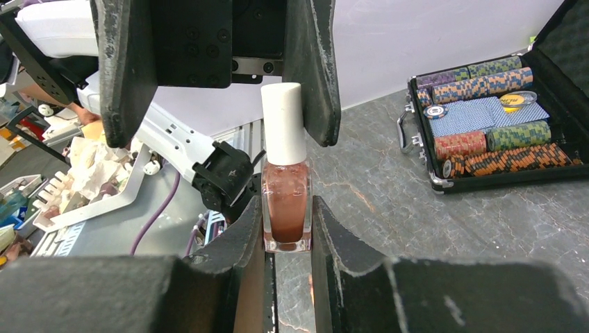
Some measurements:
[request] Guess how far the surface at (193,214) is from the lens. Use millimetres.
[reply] 599 mm
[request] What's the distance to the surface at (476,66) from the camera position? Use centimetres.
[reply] 55.6 cm
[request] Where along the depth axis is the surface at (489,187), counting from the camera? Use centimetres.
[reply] 42.1 cm
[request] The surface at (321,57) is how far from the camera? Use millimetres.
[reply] 106 mm
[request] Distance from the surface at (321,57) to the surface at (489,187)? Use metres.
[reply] 0.418 m
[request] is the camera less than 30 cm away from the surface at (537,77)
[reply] no
